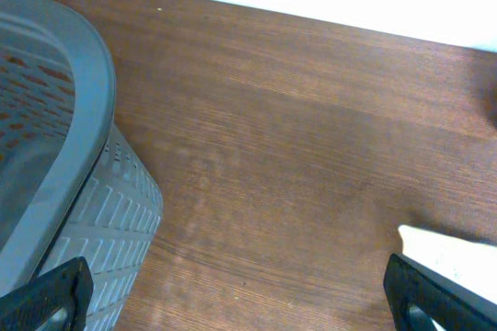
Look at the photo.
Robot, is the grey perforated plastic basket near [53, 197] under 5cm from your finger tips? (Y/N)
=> N
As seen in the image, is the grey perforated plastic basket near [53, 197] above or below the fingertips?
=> above
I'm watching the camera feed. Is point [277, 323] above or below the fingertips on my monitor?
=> below
